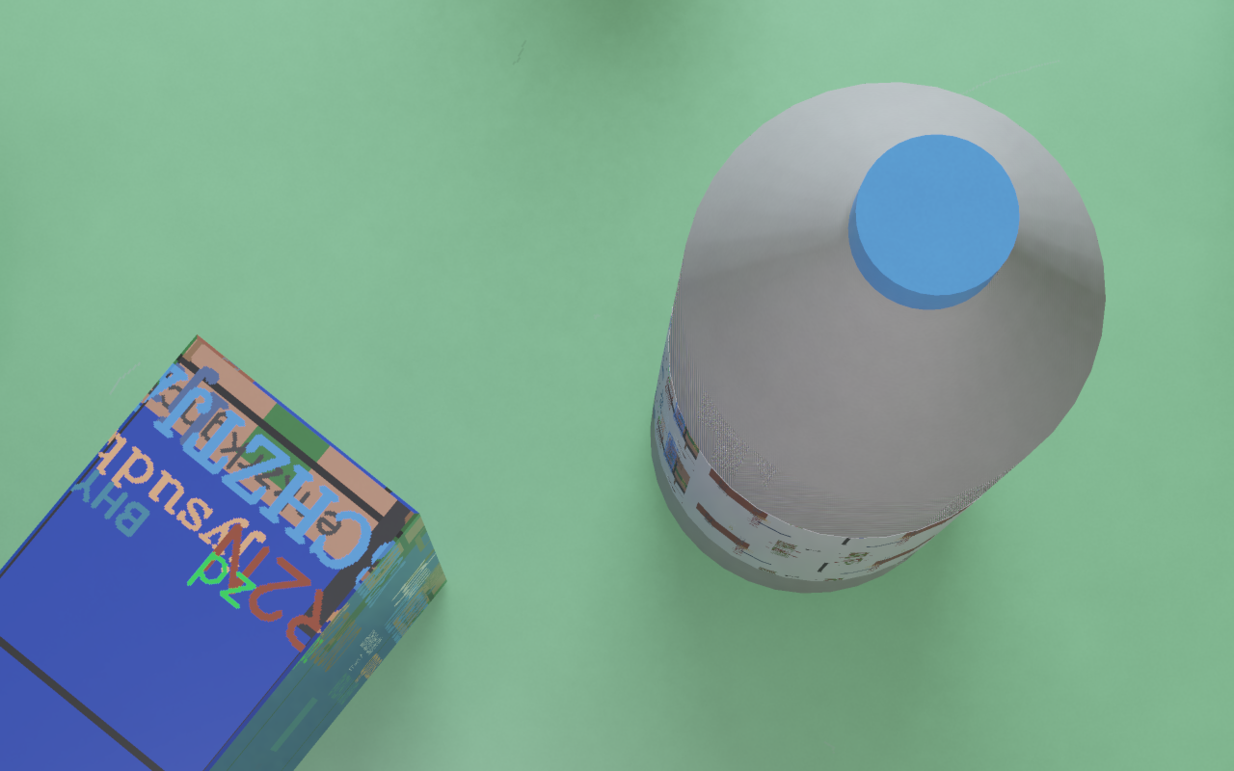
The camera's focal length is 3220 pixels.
<question>Which has the larger distance to the camera, the surface at (831, 189) or the surface at (287, 397)?</question>
<answer>The surface at (287, 397)</answer>
<question>What's the z-distance of the bottle at (869, 332) from the camera? Measure in millimeters.</question>
<answer>Approx. 618 mm</answer>
<question>What distance separates the surface at (287, 397) from the surface at (342, 708)? Measure in millimeters.</question>
<answer>Approx. 88 mm</answer>
<question>I'd like the distance from the camera to the surface at (342, 708). Measure in millimeters.</question>
<answer>Approx. 879 mm</answer>
<question>What distance is the surface at (1084, 750) from the camera at? Measure in millimeters.</question>
<answer>Approx. 885 mm</answer>
<question>Can you tell how far the surface at (722, 514) is from the camera? Measure in millimeters.</question>
<answer>Approx. 788 mm</answer>
